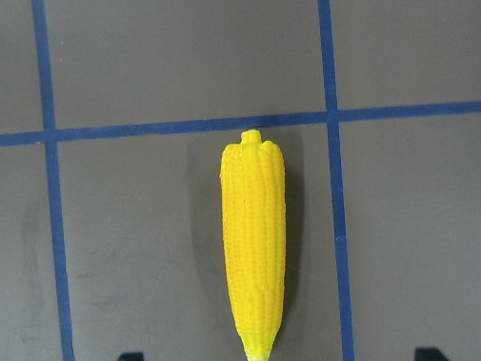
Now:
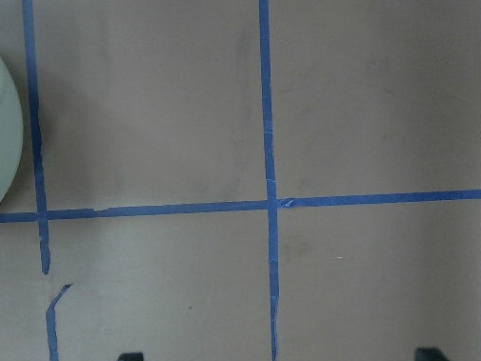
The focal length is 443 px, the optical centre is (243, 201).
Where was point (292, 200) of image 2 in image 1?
out of view
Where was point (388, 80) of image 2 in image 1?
[215, 259]
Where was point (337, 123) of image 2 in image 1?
[154, 313]
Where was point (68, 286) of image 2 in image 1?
out of view
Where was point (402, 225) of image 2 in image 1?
out of view
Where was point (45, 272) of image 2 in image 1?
out of view
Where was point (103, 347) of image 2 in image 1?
out of view
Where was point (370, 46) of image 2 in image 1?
[189, 218]
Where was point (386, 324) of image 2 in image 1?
out of view
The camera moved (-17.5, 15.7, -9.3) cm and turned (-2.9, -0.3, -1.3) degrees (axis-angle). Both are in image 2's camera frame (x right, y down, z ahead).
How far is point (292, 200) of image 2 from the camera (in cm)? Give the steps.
Match in image 1: out of view, so can't triangulate
Depth ≈ 47.9 cm
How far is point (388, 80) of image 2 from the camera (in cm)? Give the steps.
Match in image 1: (215, 259)
Lens distortion: small
With the camera's turn undone = (215, 259) rotated by (2.9, 0.3, 1.3) degrees = (216, 236)
Shift in x = 216 - 388 = -172 px
Pixels from centre = 216 - 243 = -27 px
Depth = (focal length × move right - pixels from centre × move ahead) / shift = (443 × (-17.5) - (-27) × (-9.3)) / (-172) = (-7752.5 - 251.1) / (-172) = -8003.6 / (-172) = 46.5 cm
